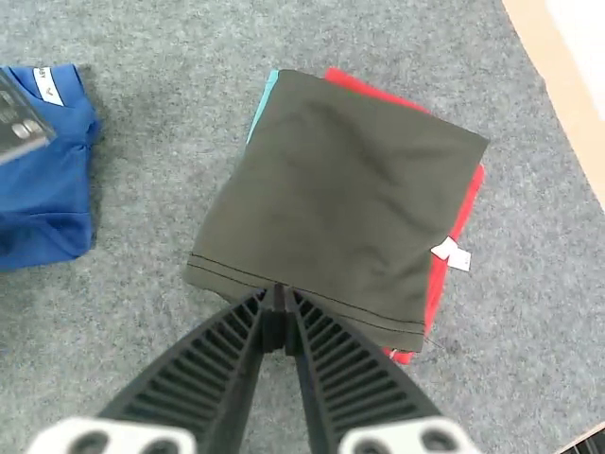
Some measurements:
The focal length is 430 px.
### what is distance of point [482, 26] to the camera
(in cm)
About 42.2 cm from the camera.

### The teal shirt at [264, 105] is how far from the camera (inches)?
12.6 in, roughly.

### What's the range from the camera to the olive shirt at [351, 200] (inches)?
It's roughly 11.3 in from the lens.

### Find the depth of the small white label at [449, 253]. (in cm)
Its depth is about 29.1 cm.

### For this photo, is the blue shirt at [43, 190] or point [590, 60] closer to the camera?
The blue shirt at [43, 190].

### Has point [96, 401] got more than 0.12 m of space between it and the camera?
yes

